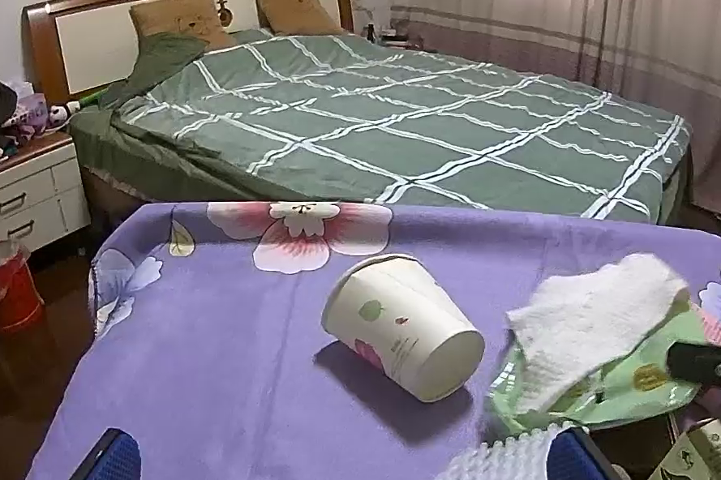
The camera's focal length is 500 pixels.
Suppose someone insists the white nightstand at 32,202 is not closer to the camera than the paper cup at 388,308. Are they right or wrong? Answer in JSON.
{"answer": "right"}

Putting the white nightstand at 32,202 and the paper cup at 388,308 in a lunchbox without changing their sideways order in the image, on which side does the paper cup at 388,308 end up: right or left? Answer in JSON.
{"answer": "right"}

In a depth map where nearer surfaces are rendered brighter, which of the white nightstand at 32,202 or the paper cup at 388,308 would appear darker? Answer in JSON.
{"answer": "the white nightstand"}

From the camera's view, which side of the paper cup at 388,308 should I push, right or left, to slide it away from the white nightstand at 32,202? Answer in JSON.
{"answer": "left"}

